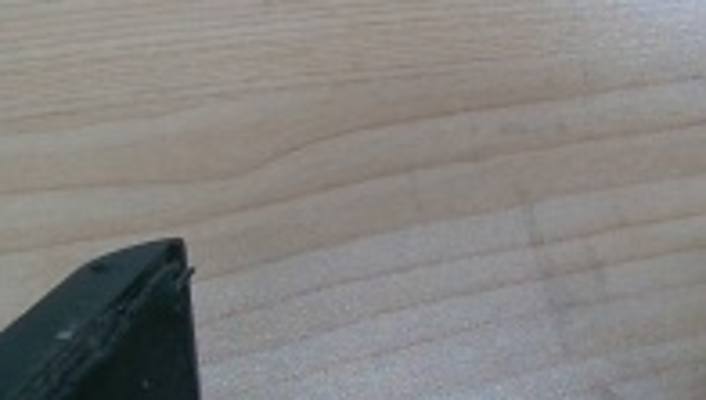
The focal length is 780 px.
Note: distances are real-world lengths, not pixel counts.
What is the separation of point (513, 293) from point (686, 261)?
0.103 ft

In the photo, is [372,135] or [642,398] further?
[372,135]

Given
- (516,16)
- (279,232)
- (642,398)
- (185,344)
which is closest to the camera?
(185,344)

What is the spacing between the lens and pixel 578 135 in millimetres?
147

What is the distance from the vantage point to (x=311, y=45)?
0.162 metres

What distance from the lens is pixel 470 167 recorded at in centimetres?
14.4

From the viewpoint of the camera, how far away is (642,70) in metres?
0.155

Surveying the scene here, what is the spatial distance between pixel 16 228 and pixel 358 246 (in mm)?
59

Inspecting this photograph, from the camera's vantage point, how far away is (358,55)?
0.160 m

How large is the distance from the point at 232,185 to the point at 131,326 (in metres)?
0.066

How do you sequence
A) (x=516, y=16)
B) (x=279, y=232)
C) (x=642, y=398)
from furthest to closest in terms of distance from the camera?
(x=516, y=16), (x=279, y=232), (x=642, y=398)

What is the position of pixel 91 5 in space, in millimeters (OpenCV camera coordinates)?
(-54, -40, 170)

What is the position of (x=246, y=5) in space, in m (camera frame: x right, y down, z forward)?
(-0.022, -0.041, 0.169)

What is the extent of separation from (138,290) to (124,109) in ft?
0.258

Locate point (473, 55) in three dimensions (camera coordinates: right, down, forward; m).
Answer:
(0.025, -0.029, 0.159)

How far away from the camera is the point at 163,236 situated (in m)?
0.139

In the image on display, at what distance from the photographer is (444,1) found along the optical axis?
0.551ft

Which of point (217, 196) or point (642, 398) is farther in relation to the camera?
point (217, 196)

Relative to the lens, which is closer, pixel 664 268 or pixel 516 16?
pixel 664 268

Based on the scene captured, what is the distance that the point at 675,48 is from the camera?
15.8 centimetres

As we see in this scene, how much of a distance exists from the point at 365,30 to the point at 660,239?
0.073 m

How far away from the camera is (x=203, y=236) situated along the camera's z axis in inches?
5.45

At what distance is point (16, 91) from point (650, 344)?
126 mm
